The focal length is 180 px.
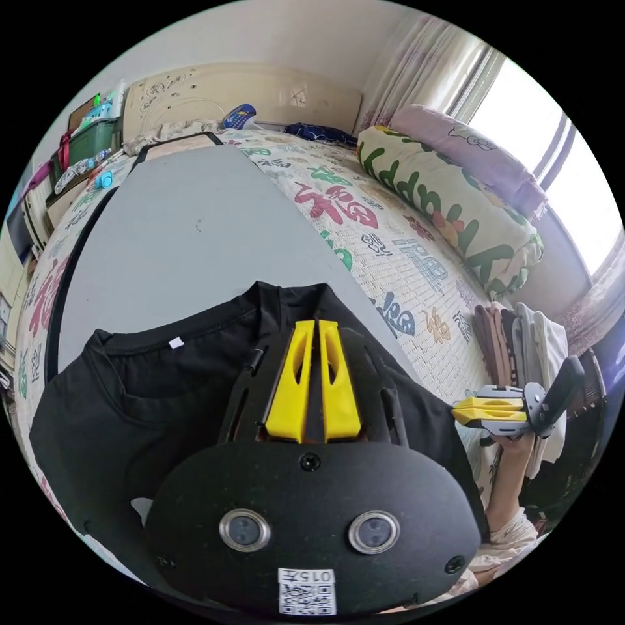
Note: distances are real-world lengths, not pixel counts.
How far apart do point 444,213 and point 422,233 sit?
1.008ft

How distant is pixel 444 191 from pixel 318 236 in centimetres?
112.6

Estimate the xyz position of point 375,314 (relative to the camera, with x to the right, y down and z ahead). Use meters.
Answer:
(0.169, -0.014, 0.504)

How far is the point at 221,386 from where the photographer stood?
0.30 m

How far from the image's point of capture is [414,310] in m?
0.57

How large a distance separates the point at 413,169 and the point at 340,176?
597 millimetres

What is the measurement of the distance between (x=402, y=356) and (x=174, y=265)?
67.6cm

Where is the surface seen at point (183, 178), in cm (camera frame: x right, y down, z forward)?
(-70.6, -75.7, 64.8)

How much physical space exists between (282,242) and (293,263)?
9.8cm

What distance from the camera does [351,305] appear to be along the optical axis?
1.620 ft

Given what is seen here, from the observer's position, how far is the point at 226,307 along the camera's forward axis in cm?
37.9

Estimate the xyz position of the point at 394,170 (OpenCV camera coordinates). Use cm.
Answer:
(65.5, -123.9, 115.0)

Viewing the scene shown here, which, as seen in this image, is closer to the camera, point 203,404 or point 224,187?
point 203,404

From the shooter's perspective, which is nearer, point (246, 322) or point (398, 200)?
point (246, 322)

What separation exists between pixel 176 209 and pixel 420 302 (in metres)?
1.00

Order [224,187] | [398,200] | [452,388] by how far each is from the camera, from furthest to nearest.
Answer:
[398,200] > [224,187] > [452,388]

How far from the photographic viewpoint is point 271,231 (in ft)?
1.83

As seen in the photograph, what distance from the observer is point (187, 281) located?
39.5 centimetres

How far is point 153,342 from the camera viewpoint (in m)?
0.29

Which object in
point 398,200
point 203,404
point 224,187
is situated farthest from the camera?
point 398,200

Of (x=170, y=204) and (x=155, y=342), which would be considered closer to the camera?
(x=155, y=342)

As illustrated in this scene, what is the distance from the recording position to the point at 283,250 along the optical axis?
20.76 inches

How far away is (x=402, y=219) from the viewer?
3.228 feet
